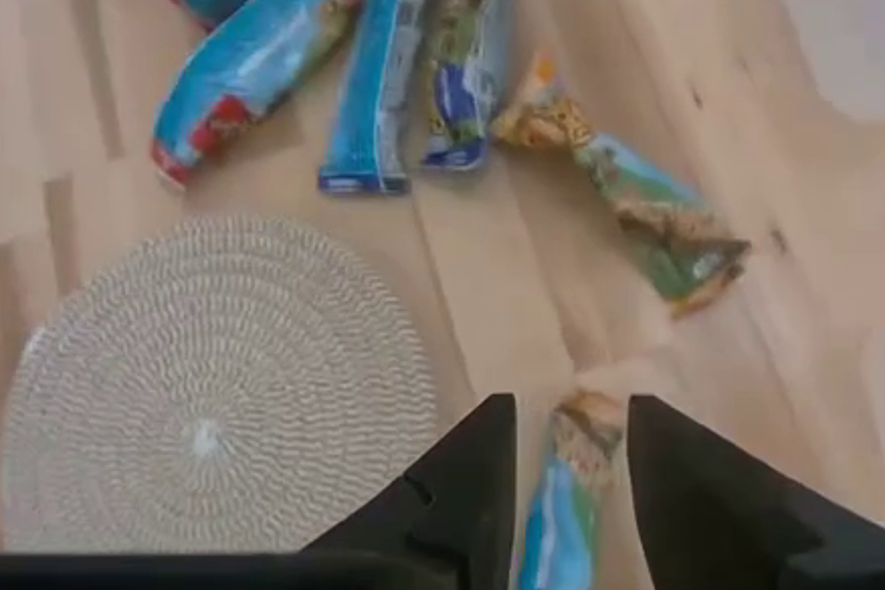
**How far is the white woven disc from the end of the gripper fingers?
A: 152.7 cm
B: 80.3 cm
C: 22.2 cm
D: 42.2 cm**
C

